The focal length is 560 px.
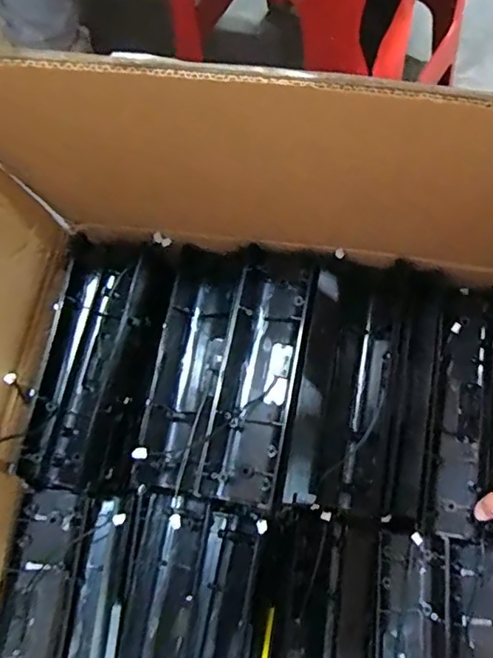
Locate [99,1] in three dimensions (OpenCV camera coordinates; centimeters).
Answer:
(-26.3, -59.8, 102.6)

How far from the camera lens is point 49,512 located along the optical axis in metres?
0.604

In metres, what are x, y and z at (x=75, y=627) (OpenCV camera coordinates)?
(-0.162, 0.290, 0.586)

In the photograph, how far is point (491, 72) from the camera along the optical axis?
905mm

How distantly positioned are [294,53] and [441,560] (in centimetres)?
88.8

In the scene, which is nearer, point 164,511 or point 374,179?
point 374,179

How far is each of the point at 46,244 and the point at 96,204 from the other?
6.3 cm

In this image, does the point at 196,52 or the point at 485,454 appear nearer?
the point at 485,454

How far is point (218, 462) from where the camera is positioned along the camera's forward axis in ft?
1.768

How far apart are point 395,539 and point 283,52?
85.9 cm

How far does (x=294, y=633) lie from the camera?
0.569 meters

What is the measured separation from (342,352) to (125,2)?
83.7 centimetres

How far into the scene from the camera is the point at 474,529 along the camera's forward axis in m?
0.538

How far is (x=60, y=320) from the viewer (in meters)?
0.595

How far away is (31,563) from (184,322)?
277 millimetres

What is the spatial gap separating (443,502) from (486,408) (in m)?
0.107

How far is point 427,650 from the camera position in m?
0.543

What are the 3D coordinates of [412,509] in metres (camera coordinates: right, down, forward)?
(0.162, 0.174, 0.530)

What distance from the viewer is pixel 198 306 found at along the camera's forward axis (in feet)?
2.038

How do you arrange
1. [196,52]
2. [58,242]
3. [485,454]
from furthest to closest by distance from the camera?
[196,52], [58,242], [485,454]

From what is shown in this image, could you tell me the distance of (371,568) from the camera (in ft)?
1.868

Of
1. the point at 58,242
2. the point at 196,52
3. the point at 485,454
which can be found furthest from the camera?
the point at 196,52

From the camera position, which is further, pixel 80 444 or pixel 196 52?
pixel 196 52
